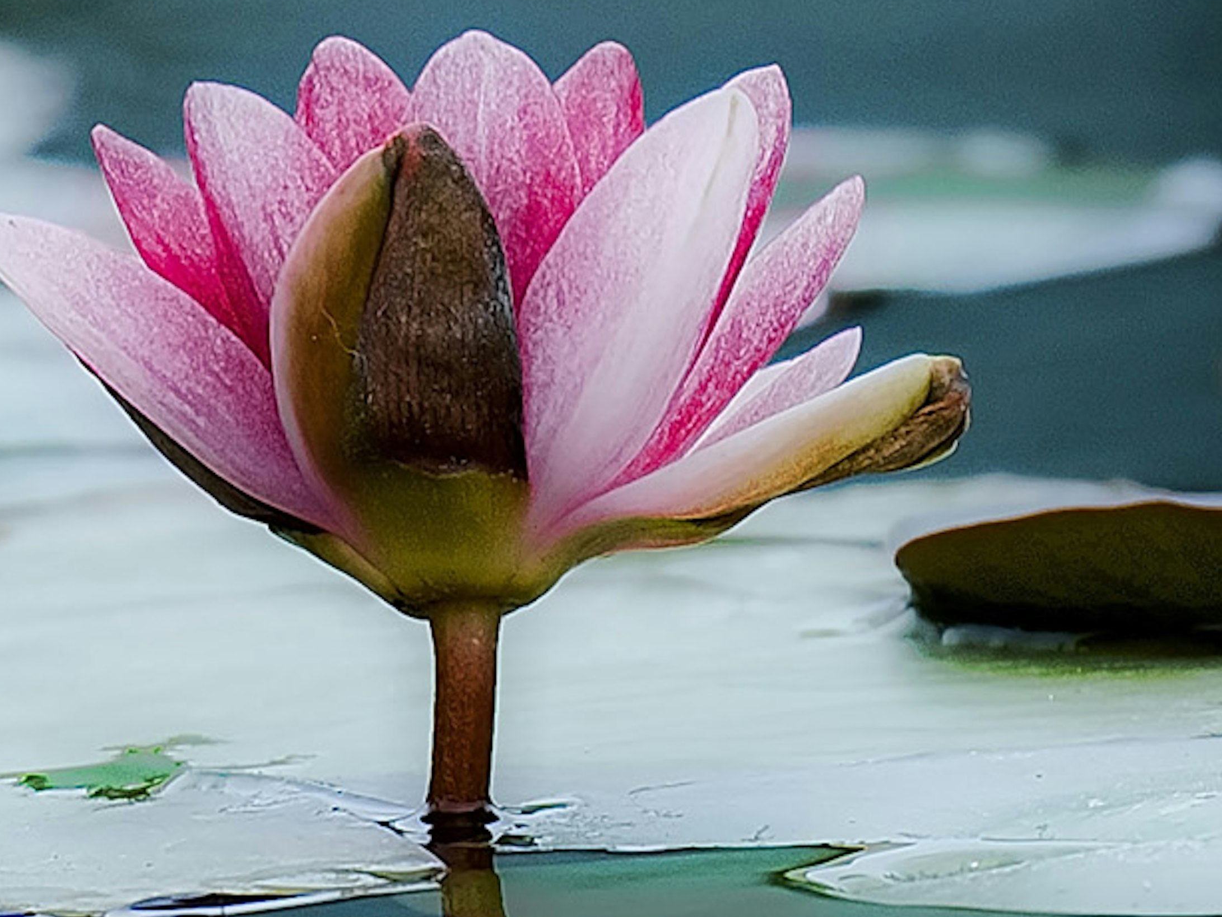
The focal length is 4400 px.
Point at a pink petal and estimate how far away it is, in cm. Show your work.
Pixel: (631, 300)
Edge pixels: (538, 520), (724, 86)
Apparent span = √((724 - 538)² + (520 - 86)²) = 472 px
True span ≈ 5.1 cm
Depth = focal length · true span / apparent span = 4400 · 5.1 / 472 = 47.5 cm
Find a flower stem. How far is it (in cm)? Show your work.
Pixel: (463, 719)
Edge pixels: (458, 838), (466, 598)
Apparent span = √((466 - 458)² + (838 - 598)²) = 240 px
True span ≈ 2.8 cm
Depth = focal length · true span / apparent span = 4400 · 2.8 / 240 = 51.3 cm
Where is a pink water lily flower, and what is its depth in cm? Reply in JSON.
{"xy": [478, 329], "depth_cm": 46.5}
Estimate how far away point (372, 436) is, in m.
0.474
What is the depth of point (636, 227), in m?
0.473
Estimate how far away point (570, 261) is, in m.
0.475
